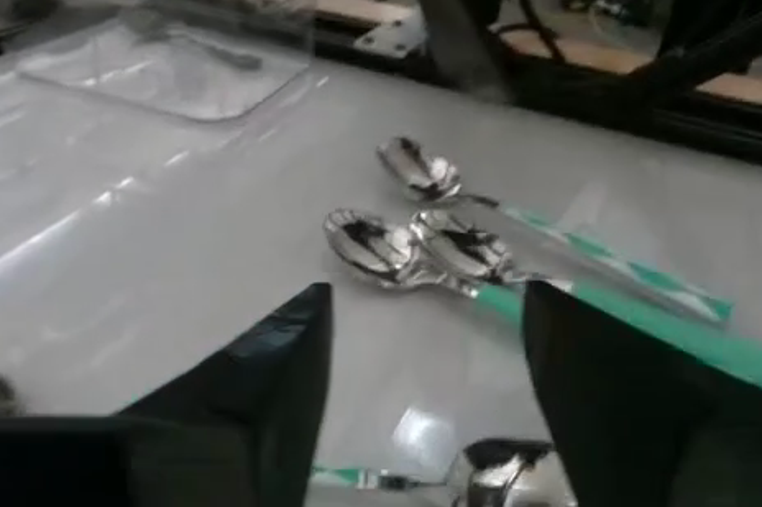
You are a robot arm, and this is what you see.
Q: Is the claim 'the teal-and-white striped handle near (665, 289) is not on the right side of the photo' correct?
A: no
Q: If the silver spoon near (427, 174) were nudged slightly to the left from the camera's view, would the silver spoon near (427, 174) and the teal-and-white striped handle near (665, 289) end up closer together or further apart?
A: further apart
